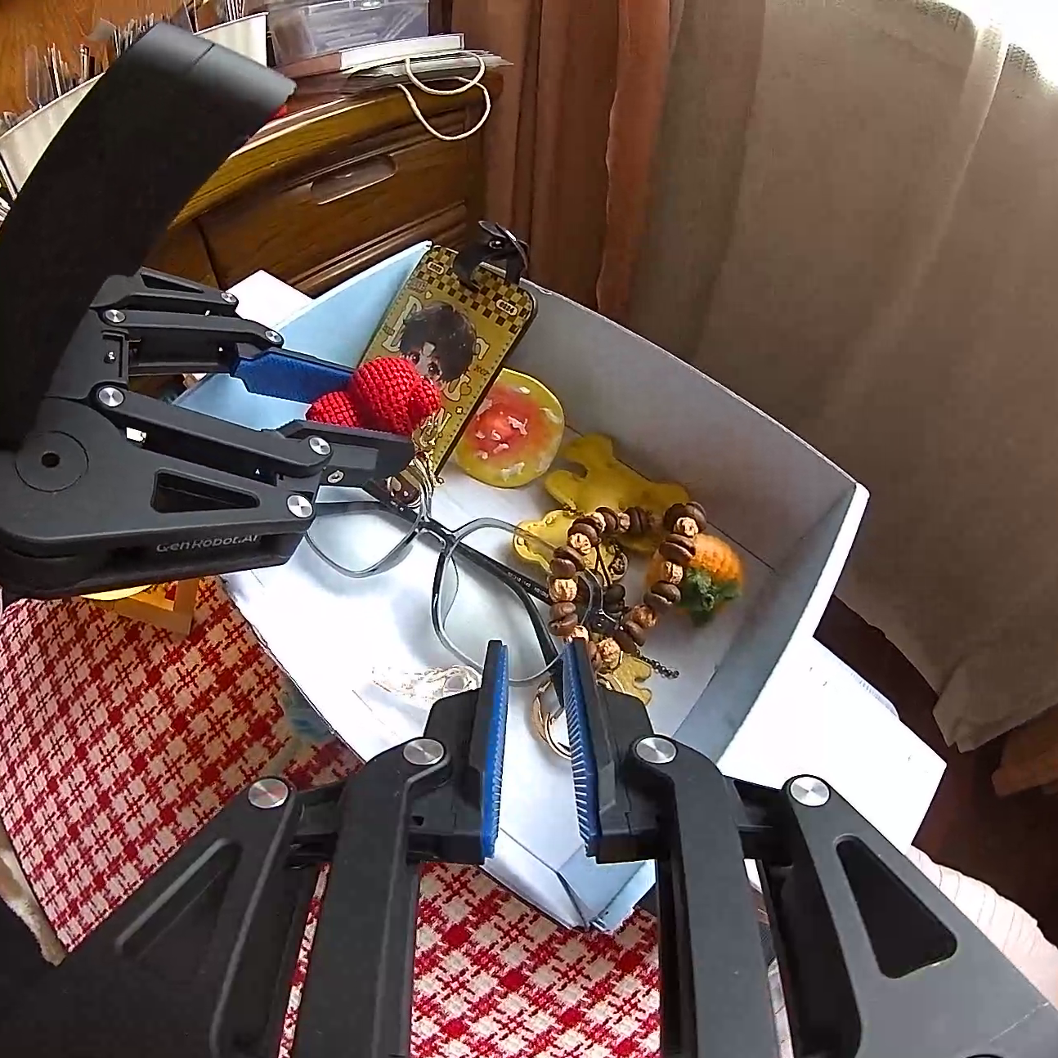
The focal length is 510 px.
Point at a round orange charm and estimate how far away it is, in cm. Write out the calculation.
Position in the image: (513, 424)
Edge pixels: (488, 484), (540, 389)
Span in pixels = √((540 − 488)² + (484 − 389)²) = 108 px
True span ≈ 4.5 cm
Depth = focal length × true span ÷ span in pixels = 510 × 4.5 ÷ 108 = 21.2 cm
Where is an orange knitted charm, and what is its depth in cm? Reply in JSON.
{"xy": [709, 571], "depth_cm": 16.4}
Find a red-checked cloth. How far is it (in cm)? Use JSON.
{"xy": [124, 737], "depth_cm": 24.3}
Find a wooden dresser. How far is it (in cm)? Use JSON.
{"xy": [337, 195], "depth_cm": 43.3}
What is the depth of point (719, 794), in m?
0.07
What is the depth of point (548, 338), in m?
0.20
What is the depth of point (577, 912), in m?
0.08
